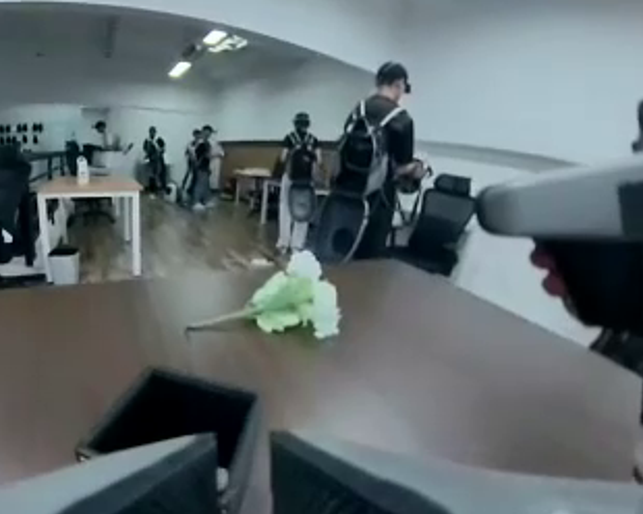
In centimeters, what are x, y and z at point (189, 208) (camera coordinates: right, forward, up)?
(-238.5, 542.2, 94.7)

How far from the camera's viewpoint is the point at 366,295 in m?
0.819

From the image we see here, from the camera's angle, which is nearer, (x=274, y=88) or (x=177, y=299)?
(x=177, y=299)

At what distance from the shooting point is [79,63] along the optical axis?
391.5 centimetres

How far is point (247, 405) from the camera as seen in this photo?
21.7 centimetres

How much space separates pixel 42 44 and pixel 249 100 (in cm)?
383.6

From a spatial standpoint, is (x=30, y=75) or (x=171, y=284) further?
(x=30, y=75)

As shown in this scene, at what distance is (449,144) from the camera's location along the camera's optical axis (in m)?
3.463

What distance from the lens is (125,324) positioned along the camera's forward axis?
47.1 centimetres

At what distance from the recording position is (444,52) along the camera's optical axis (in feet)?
10.708

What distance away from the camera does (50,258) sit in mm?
1820

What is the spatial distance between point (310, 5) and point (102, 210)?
161.10 inches

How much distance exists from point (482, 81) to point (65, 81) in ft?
19.941

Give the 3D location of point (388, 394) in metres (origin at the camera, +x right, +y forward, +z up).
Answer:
(0.109, 0.461, -0.205)

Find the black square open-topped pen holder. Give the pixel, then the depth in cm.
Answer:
[169,417], 22.9 cm

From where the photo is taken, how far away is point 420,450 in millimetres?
364

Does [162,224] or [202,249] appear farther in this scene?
[162,224]

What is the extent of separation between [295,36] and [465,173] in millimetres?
2232
